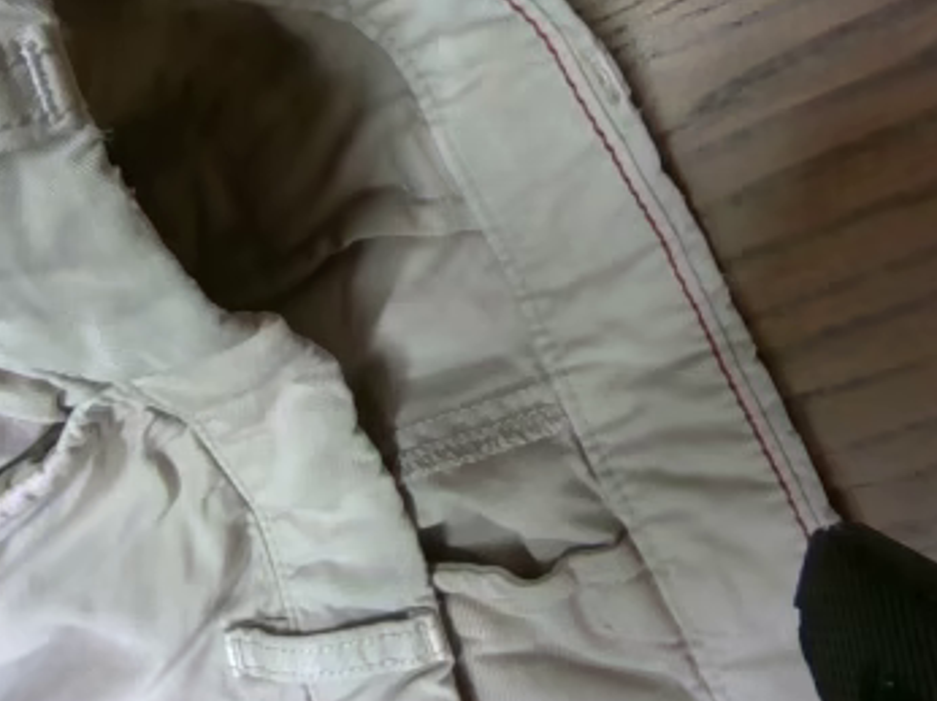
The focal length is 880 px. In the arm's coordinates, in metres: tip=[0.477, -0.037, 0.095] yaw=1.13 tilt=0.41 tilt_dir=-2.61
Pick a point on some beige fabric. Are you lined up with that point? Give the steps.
Beige fabric: at (247, 212)
Where the gripper would land: (541, 333)
Error right in the image: about -0.065 m
Error up in the image: about 0.021 m
Image right, in the arm's axes = (cos(yaw), sin(yaw)) = (cos(1.13), sin(1.13)) = (0.427, 0.904)
Image up, in the arm's axes = (-sin(yaw), cos(yaw)) = (-0.904, 0.427)
Move = error right * image right + error up * image up = -0.065 * (0.427, 0.904) + 0.021 * (-0.904, 0.427) = (-0.047, -0.050) m
New position = tip + move = (0.477, -0.037) + (-0.047, -0.050) = (0.430, -0.087) m
Length of the move = sqrt((-0.047)^2 + (-0.050)^2) = 0.069 m
Lined up (within 0.02 m)? 0.069 >= 0.02, so no
